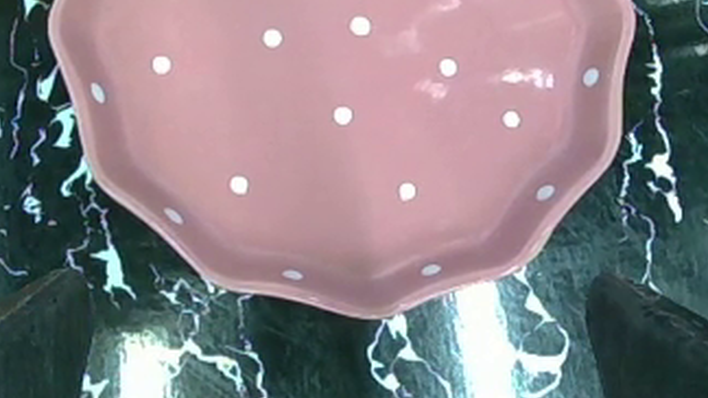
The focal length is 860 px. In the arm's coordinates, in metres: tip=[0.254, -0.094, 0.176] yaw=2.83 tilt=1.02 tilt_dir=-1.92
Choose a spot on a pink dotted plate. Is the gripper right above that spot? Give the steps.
Pink dotted plate: at (341, 29)
Going straight down, the gripper lands at: (326, 307)
Offset right in the picture ≈ 0.004 m
Offset up in the picture ≈ 0.097 m
Picture right, in the arm's axes = (cos(yaw), sin(yaw)) = (cos(2.83), sin(2.83)) = (-0.952, 0.307)
Picture up, in the arm's axes = (-sin(yaw), cos(yaw)) = (-0.307, -0.952)
Move = offset right × picture right + offset up × picture up = 0.004 × (-0.952, 0.307) + 0.097 × (-0.307, -0.952) = (-0.034, -0.091) m
Goal = tip + move = (0.254, -0.094) + (-0.034, -0.091) = (0.220, -0.185) m
Distance to move = √((-0.034)² + (-0.091)²) = 0.097 m
Lined up (within 0.02 m)? 0.097 ≥ 0.02, so no
